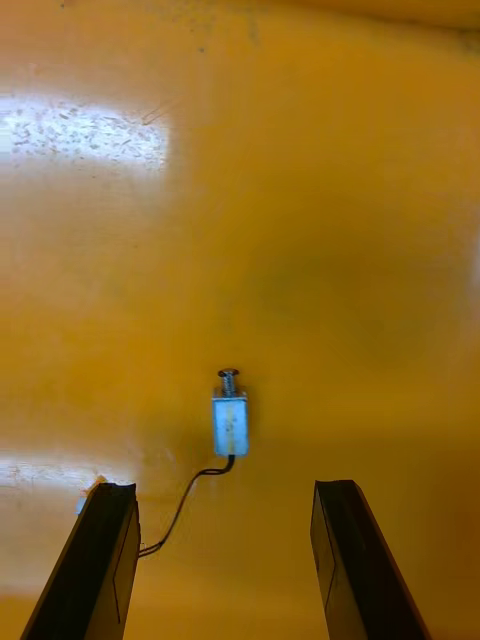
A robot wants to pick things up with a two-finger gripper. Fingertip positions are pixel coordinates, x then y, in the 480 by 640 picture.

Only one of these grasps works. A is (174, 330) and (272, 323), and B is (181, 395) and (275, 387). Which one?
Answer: B

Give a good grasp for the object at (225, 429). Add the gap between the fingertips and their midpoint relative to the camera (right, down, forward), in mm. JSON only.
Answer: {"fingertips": [[181, 406], [277, 404]], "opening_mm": 32, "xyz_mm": [0, 32, 133]}

